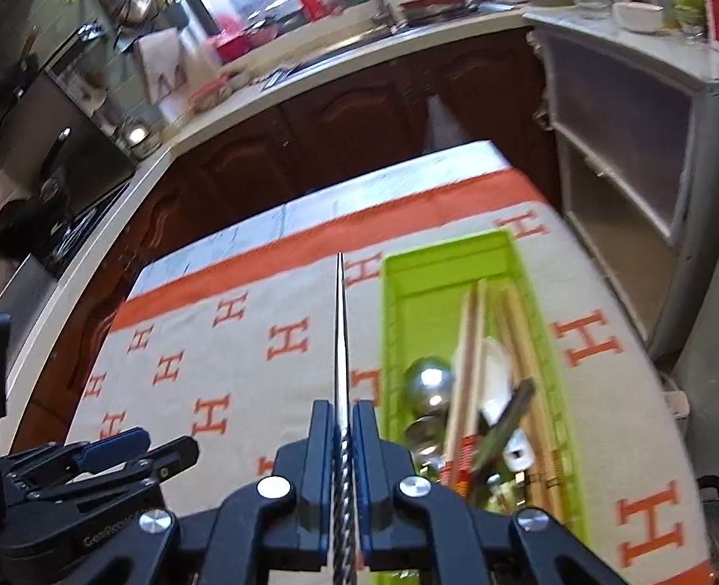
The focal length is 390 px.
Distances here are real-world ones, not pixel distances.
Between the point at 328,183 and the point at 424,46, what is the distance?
488 mm

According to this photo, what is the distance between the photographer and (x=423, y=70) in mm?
886

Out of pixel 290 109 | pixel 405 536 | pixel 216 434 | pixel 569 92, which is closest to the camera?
pixel 405 536

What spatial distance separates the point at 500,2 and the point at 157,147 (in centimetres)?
123.9

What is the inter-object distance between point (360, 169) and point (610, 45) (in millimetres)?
767

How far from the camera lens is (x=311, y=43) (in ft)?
4.106

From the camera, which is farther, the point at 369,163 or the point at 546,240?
the point at 369,163

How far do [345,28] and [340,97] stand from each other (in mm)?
549

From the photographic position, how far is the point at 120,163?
35.84 inches

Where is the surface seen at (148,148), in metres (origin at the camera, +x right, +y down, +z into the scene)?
(-0.679, -0.480, 1.054)

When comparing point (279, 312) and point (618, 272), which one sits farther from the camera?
point (618, 272)

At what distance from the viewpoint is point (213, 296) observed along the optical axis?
49.4 centimetres

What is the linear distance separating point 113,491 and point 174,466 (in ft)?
0.177

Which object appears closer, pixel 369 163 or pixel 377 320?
pixel 377 320

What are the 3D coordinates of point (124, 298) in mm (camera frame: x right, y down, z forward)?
(-508, 8, 719)

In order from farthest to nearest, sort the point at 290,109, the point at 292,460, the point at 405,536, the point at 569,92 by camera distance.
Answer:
the point at 290,109 → the point at 569,92 → the point at 292,460 → the point at 405,536

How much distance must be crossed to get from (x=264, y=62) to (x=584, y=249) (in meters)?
1.324

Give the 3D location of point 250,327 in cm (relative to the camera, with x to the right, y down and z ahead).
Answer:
(-12.2, 3.9, 41.9)

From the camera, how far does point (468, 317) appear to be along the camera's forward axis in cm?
30.0

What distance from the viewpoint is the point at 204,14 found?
1.188 meters

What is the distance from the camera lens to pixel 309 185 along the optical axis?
110.8 centimetres

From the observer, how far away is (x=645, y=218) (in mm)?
586

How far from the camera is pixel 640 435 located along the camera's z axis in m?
0.195
